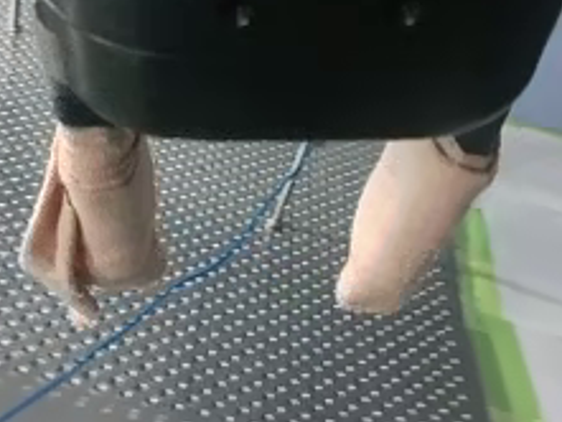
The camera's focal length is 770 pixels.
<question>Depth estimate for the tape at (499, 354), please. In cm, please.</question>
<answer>The tape at (499, 354) sits about 76.2cm away.</answer>
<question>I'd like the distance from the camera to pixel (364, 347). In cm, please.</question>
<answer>I'd estimate 71.0cm.</answer>
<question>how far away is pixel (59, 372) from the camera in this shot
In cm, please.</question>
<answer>Roughly 58.7cm.</answer>
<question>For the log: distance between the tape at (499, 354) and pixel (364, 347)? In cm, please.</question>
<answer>Best guess: 14.3cm.</answer>
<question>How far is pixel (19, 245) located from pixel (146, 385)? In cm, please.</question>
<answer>They're about 17.8cm apart.</answer>
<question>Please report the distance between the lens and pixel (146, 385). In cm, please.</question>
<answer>Roughly 60.2cm from the viewpoint.</answer>
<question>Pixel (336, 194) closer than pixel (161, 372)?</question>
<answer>No.</answer>
